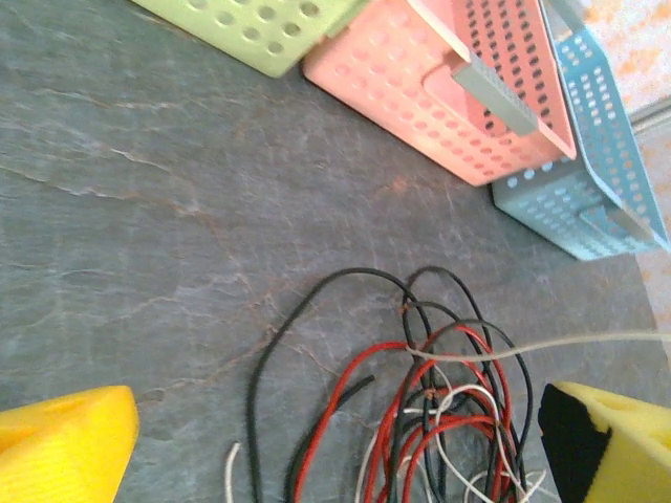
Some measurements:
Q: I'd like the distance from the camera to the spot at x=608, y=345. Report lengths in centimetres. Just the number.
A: 45.9
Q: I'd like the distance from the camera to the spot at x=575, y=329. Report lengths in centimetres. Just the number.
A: 41.3
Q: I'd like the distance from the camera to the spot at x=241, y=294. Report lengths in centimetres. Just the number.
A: 19.0
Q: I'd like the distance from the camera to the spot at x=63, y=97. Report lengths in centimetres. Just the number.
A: 16.6
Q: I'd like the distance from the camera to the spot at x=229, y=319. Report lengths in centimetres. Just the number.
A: 18.2
